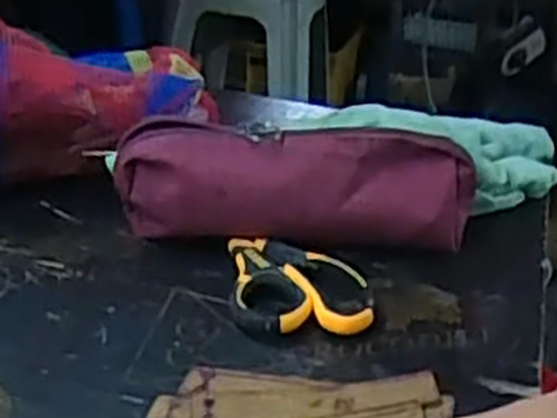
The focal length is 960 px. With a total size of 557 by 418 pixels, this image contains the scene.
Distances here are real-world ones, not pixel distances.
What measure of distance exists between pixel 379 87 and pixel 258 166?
1.693m

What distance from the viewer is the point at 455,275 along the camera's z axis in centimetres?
59.2

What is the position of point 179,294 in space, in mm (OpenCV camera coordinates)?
(-57, 49, 561)

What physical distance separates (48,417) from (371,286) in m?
0.206

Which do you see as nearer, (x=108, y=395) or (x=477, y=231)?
(x=108, y=395)

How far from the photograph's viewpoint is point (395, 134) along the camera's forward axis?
23.66 inches

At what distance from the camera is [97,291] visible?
56.3 cm

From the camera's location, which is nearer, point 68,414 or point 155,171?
point 68,414

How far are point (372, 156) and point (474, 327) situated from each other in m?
0.123

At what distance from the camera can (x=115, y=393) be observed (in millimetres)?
486

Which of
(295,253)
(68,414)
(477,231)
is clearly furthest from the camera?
(477,231)

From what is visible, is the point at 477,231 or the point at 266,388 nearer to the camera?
the point at 266,388

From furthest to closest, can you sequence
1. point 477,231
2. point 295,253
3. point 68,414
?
point 477,231
point 295,253
point 68,414

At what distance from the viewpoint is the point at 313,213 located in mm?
596

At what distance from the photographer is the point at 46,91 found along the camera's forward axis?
1.996 ft

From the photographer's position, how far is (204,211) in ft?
1.943

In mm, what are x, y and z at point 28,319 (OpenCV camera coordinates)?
(-138, 61, 537)

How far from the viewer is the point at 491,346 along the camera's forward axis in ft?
1.736

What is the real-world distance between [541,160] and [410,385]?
284 millimetres

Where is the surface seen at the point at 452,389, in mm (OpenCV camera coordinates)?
(90, 93, 496)

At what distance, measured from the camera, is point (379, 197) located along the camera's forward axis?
598 mm

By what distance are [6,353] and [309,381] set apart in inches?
6.26

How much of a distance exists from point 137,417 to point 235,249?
15.6 centimetres
